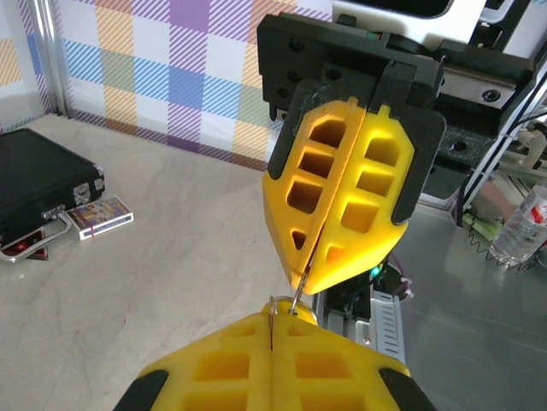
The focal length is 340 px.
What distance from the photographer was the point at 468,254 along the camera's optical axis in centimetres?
67.6

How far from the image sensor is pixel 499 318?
0.552 metres

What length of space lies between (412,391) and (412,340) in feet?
1.632

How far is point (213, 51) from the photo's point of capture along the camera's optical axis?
0.740 meters

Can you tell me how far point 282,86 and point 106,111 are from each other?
2.865ft

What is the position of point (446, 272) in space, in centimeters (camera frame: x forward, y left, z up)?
(62.0, -33.1, -12.3)

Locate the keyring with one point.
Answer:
[279, 303]

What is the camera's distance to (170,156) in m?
0.772

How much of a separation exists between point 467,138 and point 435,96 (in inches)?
1.43

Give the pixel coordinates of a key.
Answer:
(300, 288)

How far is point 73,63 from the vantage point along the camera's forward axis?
82.4 centimetres

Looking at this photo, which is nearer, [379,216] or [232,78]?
[379,216]

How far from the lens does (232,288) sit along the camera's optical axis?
503 mm

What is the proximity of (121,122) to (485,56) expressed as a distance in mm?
916

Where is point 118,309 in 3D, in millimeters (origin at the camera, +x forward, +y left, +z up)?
(441, 199, -136)

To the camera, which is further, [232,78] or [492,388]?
[232,78]

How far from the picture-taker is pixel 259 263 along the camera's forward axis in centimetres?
55.4

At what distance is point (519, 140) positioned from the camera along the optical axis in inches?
41.82

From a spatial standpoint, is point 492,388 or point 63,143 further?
point 63,143
